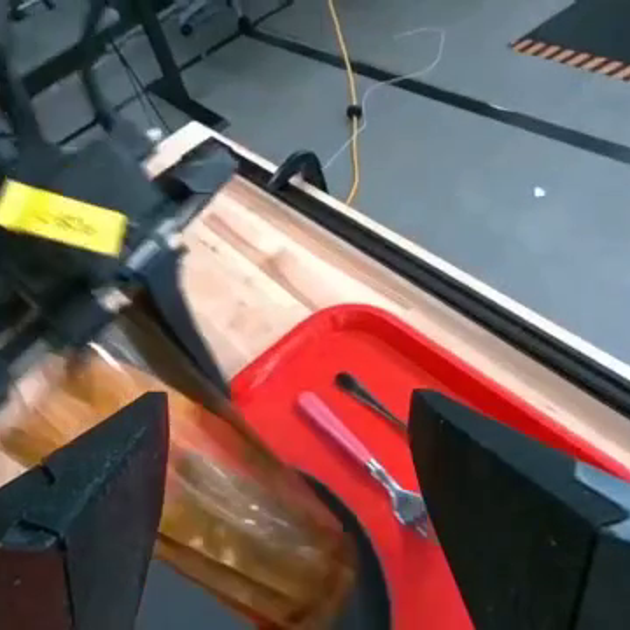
**Question:** The distance from the gripper fingertips to the fork at (310, 408) is what?
**Answer:** 44.0 centimetres

